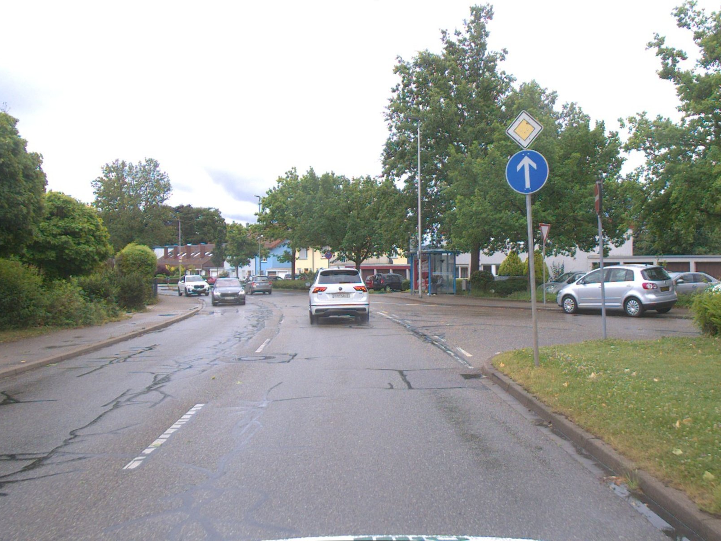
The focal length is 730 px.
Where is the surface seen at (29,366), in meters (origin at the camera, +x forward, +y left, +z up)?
(12.79, 5.76, -1.59)

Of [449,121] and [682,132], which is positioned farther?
[449,121]

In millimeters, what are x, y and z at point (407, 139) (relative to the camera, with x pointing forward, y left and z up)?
(41597, -2669, 7128)

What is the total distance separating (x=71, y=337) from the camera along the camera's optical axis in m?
18.6

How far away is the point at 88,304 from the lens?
22.5 m

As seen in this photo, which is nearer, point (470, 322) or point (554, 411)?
point (554, 411)

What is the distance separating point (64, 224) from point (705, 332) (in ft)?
58.8

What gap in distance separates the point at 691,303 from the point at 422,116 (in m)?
26.0

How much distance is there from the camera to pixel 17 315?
1903cm

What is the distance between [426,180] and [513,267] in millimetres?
20076

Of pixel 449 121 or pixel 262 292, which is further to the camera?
pixel 262 292

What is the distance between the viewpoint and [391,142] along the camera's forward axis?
44.1m

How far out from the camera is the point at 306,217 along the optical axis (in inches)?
2295

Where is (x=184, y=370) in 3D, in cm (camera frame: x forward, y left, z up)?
(1179, 283, -154)

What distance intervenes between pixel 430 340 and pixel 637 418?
31.5 feet

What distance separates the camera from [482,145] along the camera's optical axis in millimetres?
38295

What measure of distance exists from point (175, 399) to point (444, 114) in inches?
1274

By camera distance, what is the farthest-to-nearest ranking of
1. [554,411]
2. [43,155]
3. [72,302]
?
[72,302] → [43,155] → [554,411]

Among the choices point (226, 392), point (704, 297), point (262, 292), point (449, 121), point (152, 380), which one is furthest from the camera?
point (262, 292)

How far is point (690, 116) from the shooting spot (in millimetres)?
24338

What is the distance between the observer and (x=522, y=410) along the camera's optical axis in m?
7.76

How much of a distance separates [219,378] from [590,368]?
17.2ft

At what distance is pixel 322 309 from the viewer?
21235 millimetres
